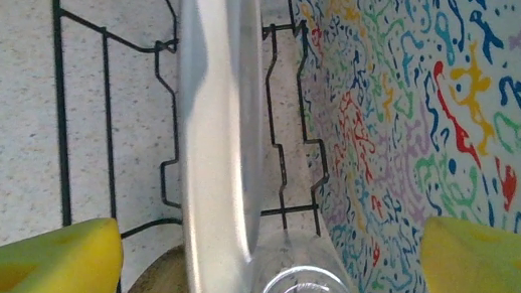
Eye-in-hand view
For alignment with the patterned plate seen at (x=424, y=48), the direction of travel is right.
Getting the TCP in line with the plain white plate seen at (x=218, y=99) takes 1 centimeter to the left and 2 centimeters up.
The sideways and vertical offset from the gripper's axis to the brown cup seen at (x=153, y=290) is 7 centimeters to the left and 13 centimeters down.
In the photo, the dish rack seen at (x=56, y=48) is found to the left of the gripper.
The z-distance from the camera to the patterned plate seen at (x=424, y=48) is 16 centimeters.
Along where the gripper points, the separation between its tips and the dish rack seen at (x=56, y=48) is 15 centimeters.
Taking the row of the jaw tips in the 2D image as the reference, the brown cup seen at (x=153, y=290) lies below it.
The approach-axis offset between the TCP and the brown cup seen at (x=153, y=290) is 8 centimeters.
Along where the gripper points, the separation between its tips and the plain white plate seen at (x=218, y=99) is 3 centimeters.
